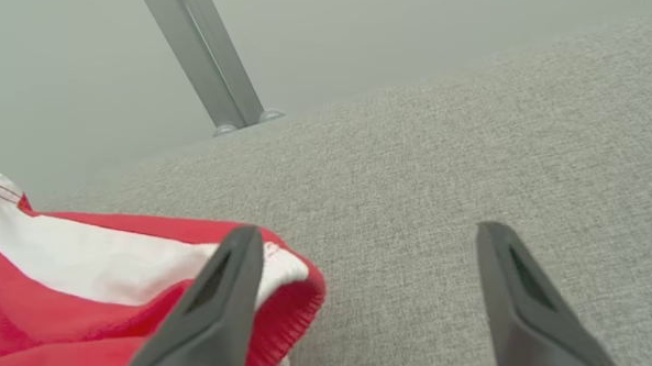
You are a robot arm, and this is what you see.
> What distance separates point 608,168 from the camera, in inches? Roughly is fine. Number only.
8
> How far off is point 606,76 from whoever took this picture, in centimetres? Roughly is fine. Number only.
27
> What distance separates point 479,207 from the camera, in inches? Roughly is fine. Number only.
9
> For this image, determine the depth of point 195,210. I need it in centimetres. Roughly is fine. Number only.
30
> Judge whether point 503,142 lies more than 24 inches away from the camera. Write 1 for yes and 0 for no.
0
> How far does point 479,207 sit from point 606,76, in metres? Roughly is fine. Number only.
0.12
